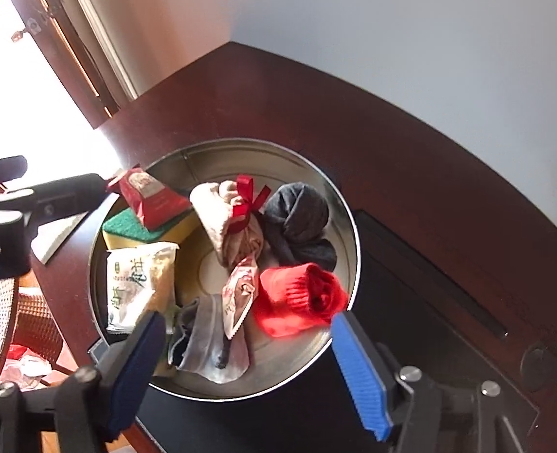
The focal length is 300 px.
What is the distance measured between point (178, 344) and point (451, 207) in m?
0.34

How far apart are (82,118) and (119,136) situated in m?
0.61

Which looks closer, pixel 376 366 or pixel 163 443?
pixel 376 366

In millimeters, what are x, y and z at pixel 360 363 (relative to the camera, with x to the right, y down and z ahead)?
(27, 43, 86)

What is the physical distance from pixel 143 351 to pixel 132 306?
16.3cm

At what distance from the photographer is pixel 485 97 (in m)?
0.32

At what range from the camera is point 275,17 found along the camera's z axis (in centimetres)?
46.6

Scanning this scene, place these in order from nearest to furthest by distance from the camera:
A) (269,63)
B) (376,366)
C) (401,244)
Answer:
(376,366), (401,244), (269,63)

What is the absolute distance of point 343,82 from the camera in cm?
46.6

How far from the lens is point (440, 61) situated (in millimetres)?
332

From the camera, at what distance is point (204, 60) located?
1.788 ft

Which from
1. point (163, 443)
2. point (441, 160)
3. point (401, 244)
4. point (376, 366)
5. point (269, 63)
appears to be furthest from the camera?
point (269, 63)

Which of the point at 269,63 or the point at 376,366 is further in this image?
the point at 269,63

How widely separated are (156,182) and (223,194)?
6.9 cm

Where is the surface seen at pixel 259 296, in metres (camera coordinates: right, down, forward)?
(-0.015, 0.058, 0.245)

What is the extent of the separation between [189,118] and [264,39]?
0.835ft

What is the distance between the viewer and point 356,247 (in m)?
0.25

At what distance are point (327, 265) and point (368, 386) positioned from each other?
0.738 feet

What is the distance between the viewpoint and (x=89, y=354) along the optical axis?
26.1cm

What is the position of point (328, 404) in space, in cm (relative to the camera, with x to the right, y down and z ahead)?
(4.9, 15.8, 23.3)

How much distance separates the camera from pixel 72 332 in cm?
27.3

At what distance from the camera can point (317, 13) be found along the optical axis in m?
0.41
